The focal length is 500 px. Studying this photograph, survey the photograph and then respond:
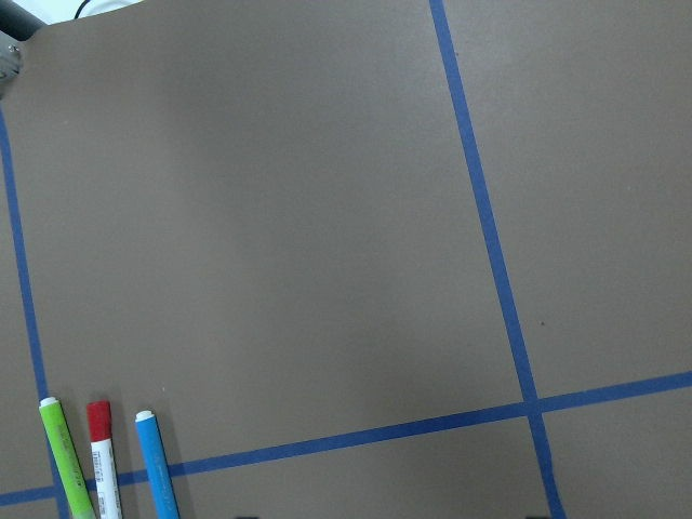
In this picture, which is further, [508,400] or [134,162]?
[134,162]

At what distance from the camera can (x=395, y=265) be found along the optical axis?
385mm

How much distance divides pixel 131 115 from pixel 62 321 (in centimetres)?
18.9

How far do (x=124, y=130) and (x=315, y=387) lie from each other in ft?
0.90

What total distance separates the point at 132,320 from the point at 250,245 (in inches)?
4.76

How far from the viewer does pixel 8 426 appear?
0.44m

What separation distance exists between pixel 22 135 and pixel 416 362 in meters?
0.40

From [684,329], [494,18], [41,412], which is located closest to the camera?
[684,329]

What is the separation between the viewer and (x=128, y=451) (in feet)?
1.36

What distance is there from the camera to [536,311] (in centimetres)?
36.4

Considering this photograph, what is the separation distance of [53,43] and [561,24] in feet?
1.43

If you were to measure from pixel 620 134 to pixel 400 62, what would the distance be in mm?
172

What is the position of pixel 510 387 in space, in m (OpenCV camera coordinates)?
(0.120, 0.095, 0.364)

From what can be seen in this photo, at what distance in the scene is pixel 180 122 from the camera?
42.5cm

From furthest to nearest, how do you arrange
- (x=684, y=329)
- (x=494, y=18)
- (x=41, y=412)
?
(x=41, y=412), (x=494, y=18), (x=684, y=329)

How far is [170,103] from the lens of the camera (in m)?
0.43

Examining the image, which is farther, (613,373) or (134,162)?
(134,162)

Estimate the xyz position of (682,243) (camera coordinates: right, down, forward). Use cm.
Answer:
(23.7, -1.0, 35.0)

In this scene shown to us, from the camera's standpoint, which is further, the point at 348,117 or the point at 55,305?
the point at 55,305

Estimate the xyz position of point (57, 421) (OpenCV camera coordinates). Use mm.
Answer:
(-243, 138, 419)

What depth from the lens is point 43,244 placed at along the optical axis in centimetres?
44.1

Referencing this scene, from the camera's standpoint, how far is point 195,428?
405 millimetres

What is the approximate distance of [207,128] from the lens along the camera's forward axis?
0.42 metres
